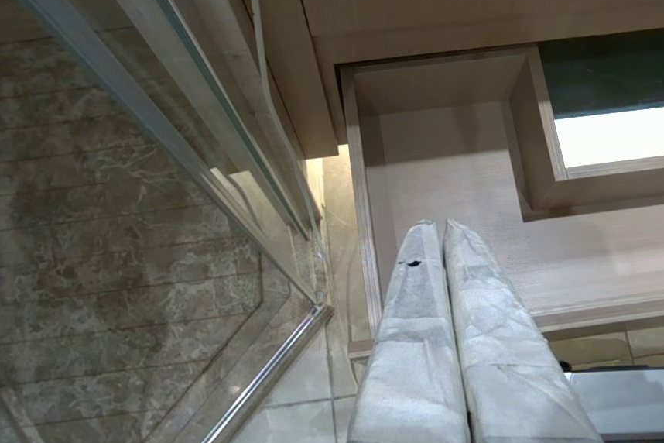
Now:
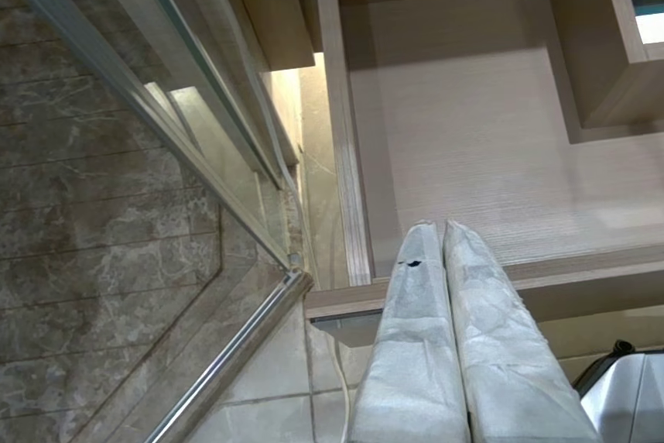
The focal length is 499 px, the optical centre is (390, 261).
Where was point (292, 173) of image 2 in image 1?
[317, 226]
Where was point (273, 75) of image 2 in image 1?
[307, 161]
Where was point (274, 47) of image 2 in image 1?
[308, 143]
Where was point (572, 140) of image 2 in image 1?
[524, 219]
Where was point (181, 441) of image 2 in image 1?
[233, 434]
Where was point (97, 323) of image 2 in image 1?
[166, 344]
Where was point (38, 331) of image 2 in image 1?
[121, 350]
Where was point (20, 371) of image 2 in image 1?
[108, 381]
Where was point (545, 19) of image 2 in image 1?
[510, 127]
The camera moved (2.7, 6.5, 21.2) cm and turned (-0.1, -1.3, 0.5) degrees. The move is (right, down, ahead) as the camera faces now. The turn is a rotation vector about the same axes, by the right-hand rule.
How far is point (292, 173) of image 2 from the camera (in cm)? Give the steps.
Match in image 1: (317, 226)
Lens distortion: small
Corrected for the turn = (317, 226) rotated by (0.1, 1.3, -0.5) degrees = (328, 226)
Shift in y = 226 − 173 = 53 px
Pixels from centre = 226 − 261 = -35 px
Depth = (focal length × move down − pixels from centre × move ahead) / shift = (499 × 6.5 − (-35) × 21.2) / 53 = (3243.5 − (-742)) / 53 = 3985.5 / 53 = 75.2 cm
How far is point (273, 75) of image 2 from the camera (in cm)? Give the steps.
Match in image 1: (307, 161)
Lens distortion: small
Corrected for the turn = (307, 161) rotated by (0.1, 1.3, -0.5) degrees = (318, 161)
Shift in y = 161 − 75 = 86 px
Pixels from centre = 161 − 261 = -100 px
Depth = (focal length × move down − pixels from centre × move ahead) / shift = (499 × 6.5 − (-100) × 21.2) / 86 = (3243.5 − (-2120)) / 86 = 5363.5 / 86 = 62.4 cm
